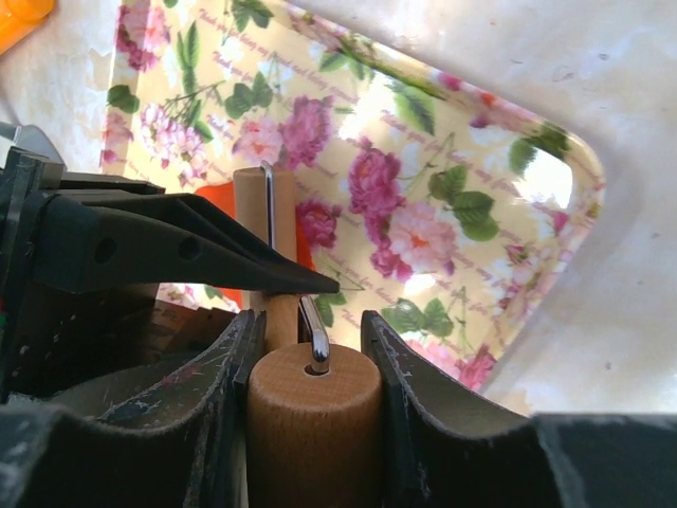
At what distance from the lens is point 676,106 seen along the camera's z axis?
0.506 feet

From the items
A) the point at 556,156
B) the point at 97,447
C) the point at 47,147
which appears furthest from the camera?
the point at 47,147

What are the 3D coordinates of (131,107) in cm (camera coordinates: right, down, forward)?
(-14.7, -10.4, 32.1)

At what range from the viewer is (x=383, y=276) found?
8.98 inches

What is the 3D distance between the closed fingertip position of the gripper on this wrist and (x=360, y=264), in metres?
0.089

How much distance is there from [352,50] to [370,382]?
16.6cm

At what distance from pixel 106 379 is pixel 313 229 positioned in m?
0.133

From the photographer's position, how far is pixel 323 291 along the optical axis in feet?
0.651

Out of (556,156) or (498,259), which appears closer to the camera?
(556,156)

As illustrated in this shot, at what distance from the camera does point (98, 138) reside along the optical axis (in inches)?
14.08

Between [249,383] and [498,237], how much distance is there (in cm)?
13.8

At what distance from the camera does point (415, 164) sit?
0.208m

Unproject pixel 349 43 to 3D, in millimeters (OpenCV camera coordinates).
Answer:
(5, -93, 203)

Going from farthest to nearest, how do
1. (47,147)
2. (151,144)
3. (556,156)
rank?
(47,147) > (151,144) > (556,156)

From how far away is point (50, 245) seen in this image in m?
0.112

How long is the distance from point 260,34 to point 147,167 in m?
0.137

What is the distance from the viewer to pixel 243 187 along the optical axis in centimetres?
21.1

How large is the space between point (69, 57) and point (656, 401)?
439 millimetres

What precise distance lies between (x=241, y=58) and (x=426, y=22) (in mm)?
109

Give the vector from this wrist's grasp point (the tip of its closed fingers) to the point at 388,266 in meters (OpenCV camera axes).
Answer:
(0.031, -0.016, 0.076)

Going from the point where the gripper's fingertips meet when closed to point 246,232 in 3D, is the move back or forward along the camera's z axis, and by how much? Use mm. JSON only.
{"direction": "forward", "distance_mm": 52}

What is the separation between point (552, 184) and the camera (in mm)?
178

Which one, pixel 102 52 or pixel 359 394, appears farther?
pixel 102 52

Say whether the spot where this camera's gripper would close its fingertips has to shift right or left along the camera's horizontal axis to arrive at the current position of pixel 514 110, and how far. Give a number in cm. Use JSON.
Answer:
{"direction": "right", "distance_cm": 7.1}

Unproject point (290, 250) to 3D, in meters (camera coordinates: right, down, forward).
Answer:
(-0.023, -0.002, 0.220)

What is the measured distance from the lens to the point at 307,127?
9.28 inches

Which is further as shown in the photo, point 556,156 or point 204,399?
point 556,156
